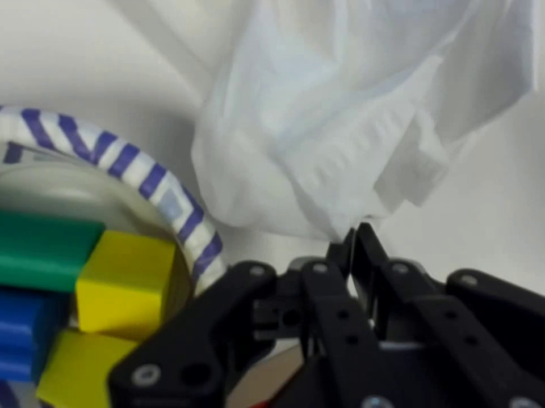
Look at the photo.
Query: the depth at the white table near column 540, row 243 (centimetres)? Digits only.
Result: 19.1
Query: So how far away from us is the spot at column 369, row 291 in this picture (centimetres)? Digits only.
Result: 13.3
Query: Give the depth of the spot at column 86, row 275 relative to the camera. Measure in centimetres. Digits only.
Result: 14.6
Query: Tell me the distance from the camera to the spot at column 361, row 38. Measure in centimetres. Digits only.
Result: 14.0
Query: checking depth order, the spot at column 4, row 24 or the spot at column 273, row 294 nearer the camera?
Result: spot at column 273, row 294
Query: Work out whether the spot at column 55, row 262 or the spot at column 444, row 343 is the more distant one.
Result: spot at column 55, row 262
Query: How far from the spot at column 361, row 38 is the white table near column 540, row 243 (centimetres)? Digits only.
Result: 12.9
